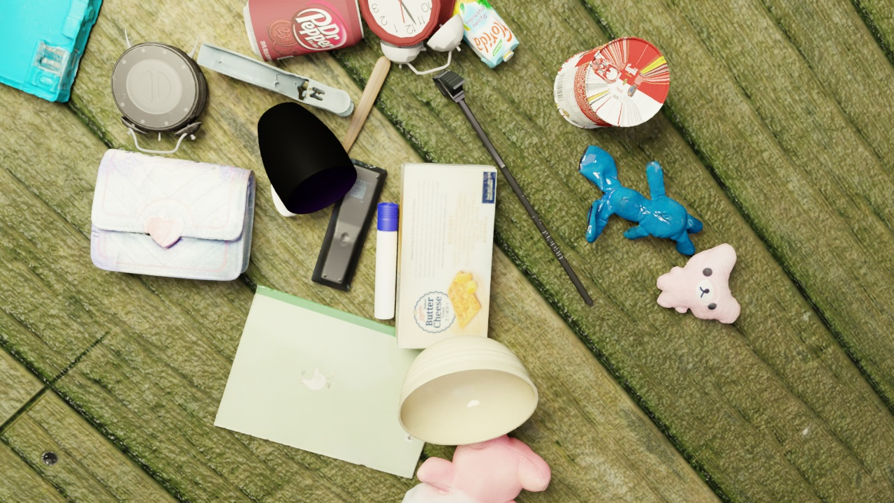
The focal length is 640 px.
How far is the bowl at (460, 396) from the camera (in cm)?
70.3
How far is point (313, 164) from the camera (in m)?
0.647
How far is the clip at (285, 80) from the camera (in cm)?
68.7
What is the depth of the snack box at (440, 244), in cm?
72.9
